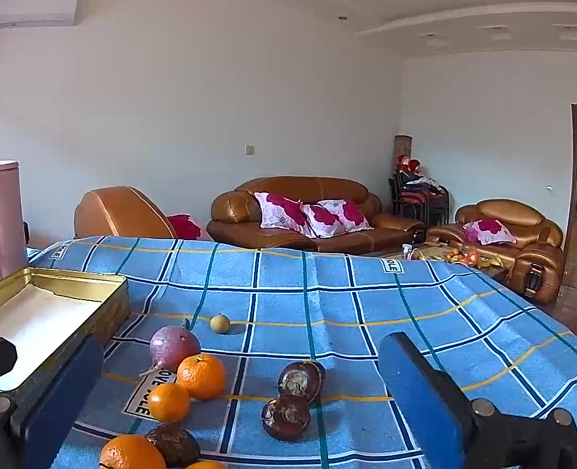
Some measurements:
Q1. How far is the dark fruit at pixel column 173, row 443 from me, looking through this camera? Answer in m.
A1. Looks like 0.19 meters.

Q2. farther from camera: the purple bulb at pixel column 174, row 348 than the blue checked cloth at pixel column 399, row 299? Answer yes or no.
A2. No.

Q3. From where this photo was taken, how far away is the small pale round fruit at pixel column 219, row 323? Answer in m.
A3. Somewhere near 0.40 meters.

Q4. Which of the spot at column 6, row 10 or the spot at column 180, row 390 is the shorter distance from the camera?
A4. The spot at column 180, row 390 is closer.

Q5. Depth to the spot at column 280, row 61, please. Answer in m.
A5. Approximately 3.11 meters.

Q6. depth check: the spot at column 271, row 210 vs the spot at column 312, row 42, which is farther
A6. It would be the spot at column 312, row 42.

Q7. For the spot at column 423, row 34 and the spot at column 426, row 175, which is farther from the camera?
A7. The spot at column 426, row 175 sits farther back.

Q8. What is the distance between the dark fruit at pixel column 173, row 443 and the purple bulb at pixel column 174, row 348, measured point to point? Answer in m.
A8. The distance is about 0.11 meters.

